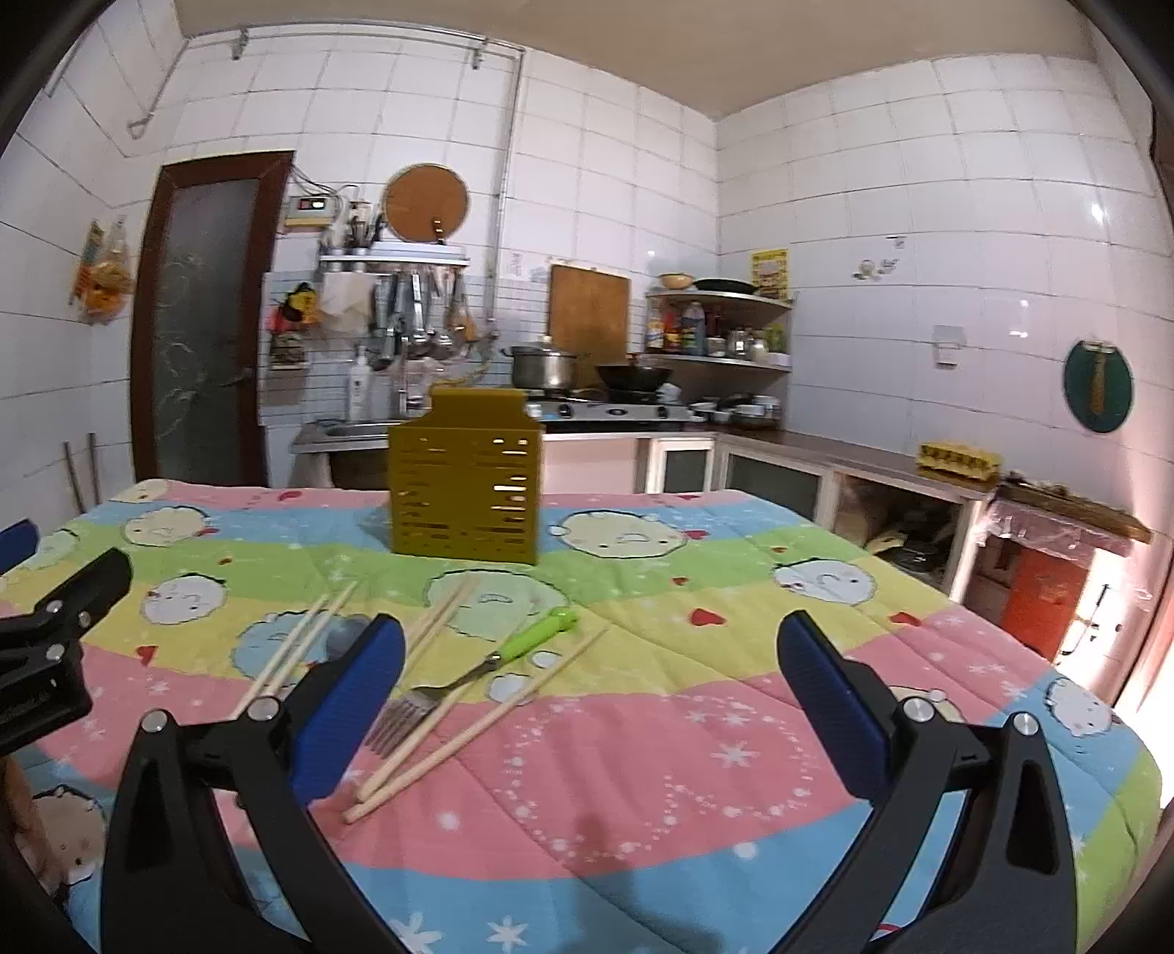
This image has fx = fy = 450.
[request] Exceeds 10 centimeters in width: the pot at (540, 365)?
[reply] Yep
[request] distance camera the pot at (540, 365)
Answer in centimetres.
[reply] 154.3
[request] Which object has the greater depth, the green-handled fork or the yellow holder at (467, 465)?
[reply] yellow holder
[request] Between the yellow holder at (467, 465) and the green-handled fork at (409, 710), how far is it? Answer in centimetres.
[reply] 24.7
